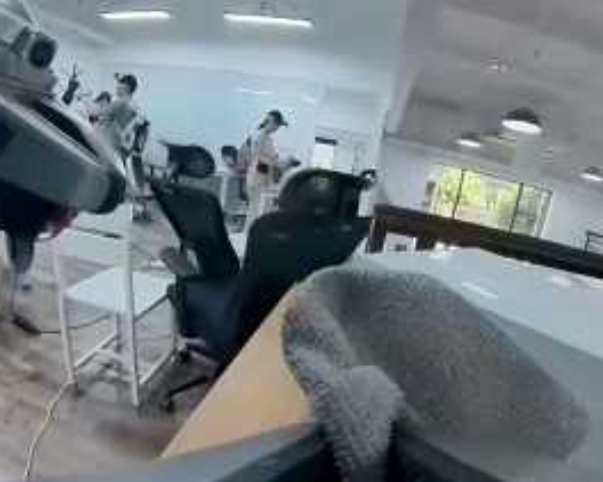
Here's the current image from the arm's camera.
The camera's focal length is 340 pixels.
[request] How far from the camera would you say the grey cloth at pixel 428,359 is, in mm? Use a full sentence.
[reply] In camera coordinates, the grey cloth at pixel 428,359 has a depth of 105 millimeters.
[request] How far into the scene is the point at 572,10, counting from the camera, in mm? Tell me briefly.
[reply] The point at 572,10 is at a depth of 2795 millimeters.
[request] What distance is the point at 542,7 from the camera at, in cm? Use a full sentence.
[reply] The camera sees the point at 542,7 at a depth of 301.1 centimeters.
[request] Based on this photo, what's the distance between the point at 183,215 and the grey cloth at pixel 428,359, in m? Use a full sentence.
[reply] The real-world distance between the point at 183,215 and the grey cloth at pixel 428,359 is approximately 1.776 meters.
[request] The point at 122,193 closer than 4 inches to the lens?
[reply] No.
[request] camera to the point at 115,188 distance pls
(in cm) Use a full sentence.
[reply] Along the camera's viewing axis, the point at 115,188 is 17.6 centimeters out.
